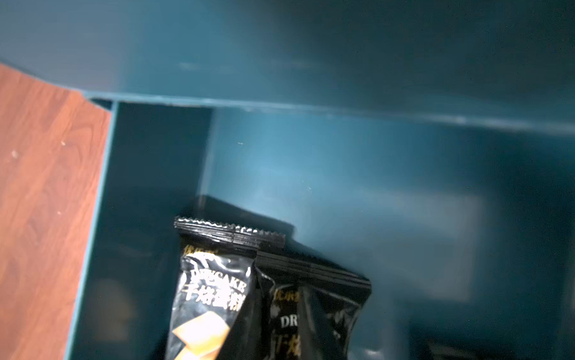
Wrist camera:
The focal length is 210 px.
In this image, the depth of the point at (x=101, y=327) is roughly 75 mm.
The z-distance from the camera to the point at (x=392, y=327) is 104 mm.
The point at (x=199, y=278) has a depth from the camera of 95 mm.
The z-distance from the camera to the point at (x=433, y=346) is 99 mm.
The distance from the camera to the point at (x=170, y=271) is 101 mm.
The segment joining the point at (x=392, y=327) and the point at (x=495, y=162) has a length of 88 mm.
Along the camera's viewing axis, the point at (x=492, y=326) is 98 mm out.
